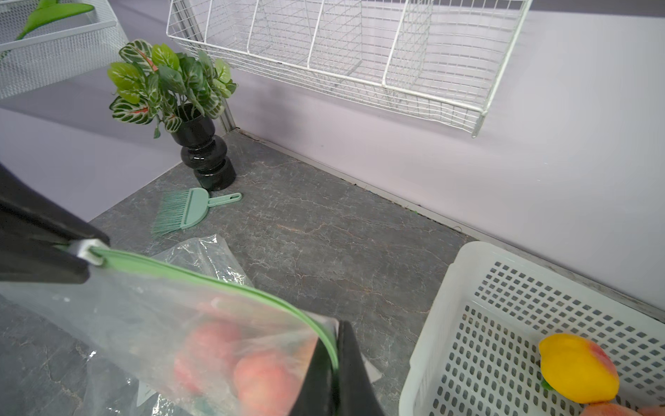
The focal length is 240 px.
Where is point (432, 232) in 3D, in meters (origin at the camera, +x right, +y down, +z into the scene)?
(0.208, 0.047, 0.494)

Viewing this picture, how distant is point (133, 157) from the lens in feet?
2.073

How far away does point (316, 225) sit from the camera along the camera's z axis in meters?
0.525

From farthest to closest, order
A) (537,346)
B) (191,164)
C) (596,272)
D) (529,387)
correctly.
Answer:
1. (191,164)
2. (596,272)
3. (537,346)
4. (529,387)

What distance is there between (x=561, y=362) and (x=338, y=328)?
37.0 centimetres

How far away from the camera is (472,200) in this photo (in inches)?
18.16

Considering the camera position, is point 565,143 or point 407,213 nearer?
point 565,143

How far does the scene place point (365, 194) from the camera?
57.7 cm

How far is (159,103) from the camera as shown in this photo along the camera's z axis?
0.396 m

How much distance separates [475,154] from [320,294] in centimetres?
35.5

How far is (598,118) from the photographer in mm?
293

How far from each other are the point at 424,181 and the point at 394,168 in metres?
0.070

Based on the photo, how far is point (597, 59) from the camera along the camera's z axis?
267 mm

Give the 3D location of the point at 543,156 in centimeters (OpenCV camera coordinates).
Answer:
(31.4, -7.2, 35.0)

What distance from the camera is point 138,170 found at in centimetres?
64.9

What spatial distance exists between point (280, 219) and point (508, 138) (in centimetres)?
44.7

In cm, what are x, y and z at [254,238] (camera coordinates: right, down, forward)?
(-16.7, 6.1, 51.3)

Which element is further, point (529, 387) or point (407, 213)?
point (407, 213)

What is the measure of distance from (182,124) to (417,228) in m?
0.522

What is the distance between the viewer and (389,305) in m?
0.409

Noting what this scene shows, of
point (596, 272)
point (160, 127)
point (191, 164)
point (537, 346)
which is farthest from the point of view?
point (160, 127)

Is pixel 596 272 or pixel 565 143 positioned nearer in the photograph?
pixel 565 143

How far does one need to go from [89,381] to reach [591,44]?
78.9cm
